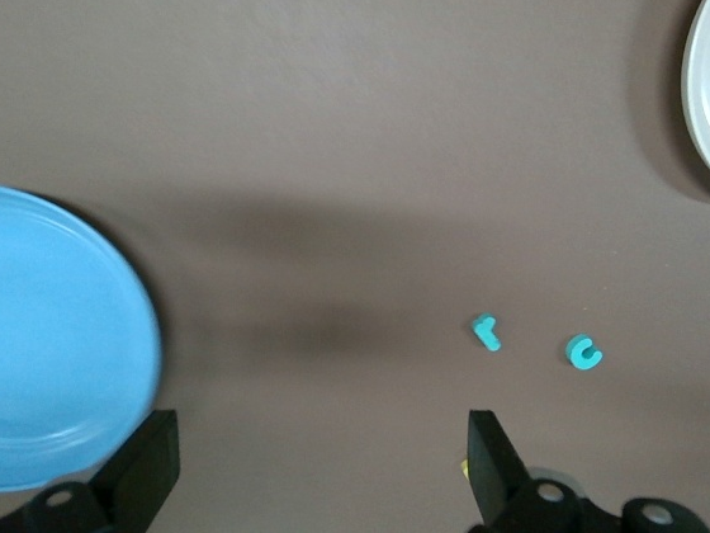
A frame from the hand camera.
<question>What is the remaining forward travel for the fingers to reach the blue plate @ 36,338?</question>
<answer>15.4 cm</answer>
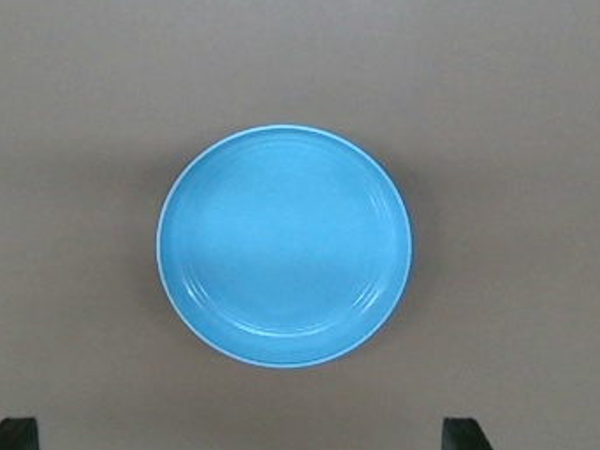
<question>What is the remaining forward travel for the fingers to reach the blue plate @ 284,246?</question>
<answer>38.6 cm</answer>
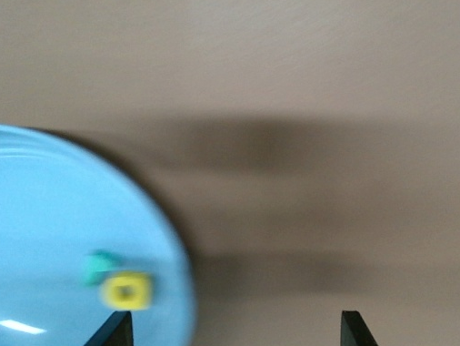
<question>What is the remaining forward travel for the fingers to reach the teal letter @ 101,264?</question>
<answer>5.3 cm</answer>
